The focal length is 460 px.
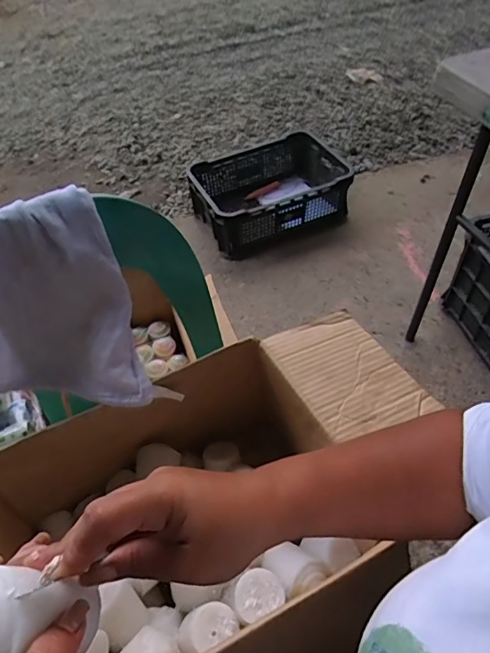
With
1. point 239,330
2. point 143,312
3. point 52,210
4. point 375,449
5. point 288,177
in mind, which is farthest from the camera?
point 288,177

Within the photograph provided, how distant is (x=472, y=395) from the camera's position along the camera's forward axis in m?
1.245

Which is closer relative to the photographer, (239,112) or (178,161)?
(178,161)

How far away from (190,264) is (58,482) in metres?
0.324

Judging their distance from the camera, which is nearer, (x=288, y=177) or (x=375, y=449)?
(x=375, y=449)

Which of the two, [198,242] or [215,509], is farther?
[198,242]

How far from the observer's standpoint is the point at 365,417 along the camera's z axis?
1.608 ft

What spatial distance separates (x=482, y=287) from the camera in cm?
122.1

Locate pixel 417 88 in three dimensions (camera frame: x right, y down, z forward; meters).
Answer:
(0.909, -1.253, 2.411)

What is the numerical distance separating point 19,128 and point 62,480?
2.335m

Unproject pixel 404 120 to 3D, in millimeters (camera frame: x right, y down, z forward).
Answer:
(769, -993, 2207)

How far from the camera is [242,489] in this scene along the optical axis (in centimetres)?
27.3

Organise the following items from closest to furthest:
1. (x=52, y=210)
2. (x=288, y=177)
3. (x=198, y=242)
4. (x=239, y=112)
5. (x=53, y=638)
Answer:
(x=53, y=638) → (x=52, y=210) → (x=198, y=242) → (x=288, y=177) → (x=239, y=112)

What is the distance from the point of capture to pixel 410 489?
1.045ft

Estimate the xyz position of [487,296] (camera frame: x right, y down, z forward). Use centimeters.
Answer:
(64.9, -7.9, 122.6)

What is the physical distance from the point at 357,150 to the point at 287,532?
2.081 m

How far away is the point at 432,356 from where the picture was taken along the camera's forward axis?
1353mm

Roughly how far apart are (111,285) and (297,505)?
1.123ft

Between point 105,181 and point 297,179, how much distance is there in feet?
2.651

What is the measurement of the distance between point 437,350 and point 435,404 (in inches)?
37.00

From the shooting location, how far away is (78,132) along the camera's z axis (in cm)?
225.7

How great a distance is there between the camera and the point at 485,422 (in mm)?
325

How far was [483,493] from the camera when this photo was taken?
11.80 inches
